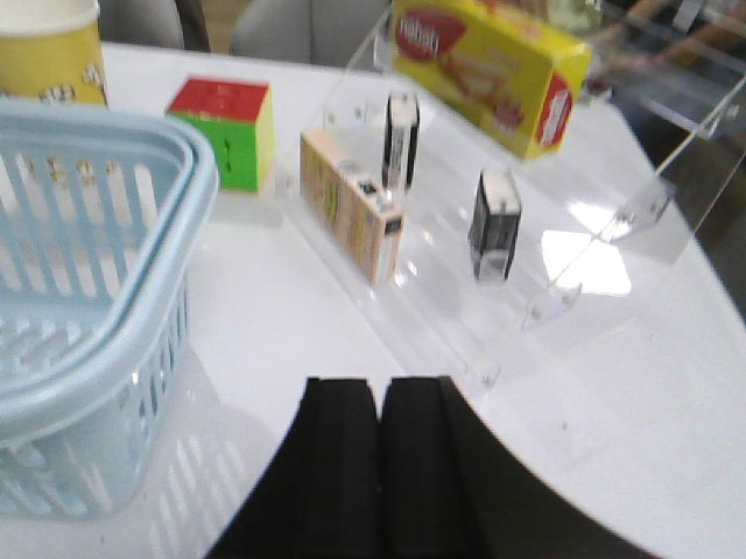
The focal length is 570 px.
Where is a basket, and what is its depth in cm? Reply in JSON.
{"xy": [107, 192], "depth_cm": 38.6}
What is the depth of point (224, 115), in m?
0.56
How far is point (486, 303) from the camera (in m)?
0.53
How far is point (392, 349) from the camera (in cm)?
48.1
